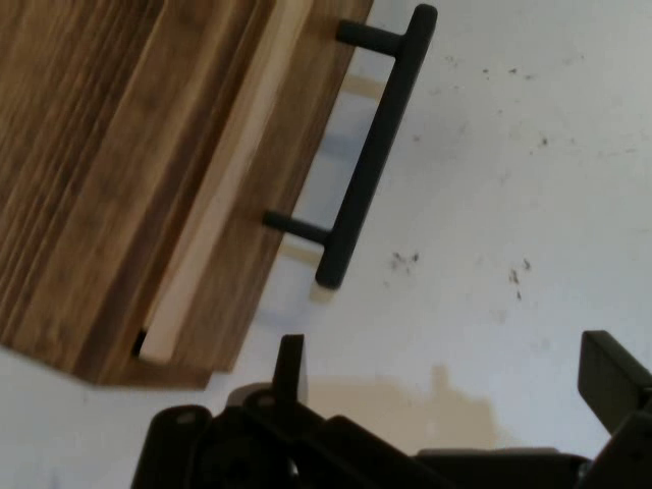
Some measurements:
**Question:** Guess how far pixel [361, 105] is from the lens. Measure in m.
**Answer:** 0.443 m

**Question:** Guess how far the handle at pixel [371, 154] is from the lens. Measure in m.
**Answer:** 0.355 m

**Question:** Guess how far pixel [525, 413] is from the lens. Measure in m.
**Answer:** 0.374 m

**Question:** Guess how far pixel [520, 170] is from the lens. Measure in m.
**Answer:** 0.412 m

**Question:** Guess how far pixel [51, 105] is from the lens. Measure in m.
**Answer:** 0.316 m

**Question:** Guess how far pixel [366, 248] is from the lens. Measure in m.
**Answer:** 0.415 m

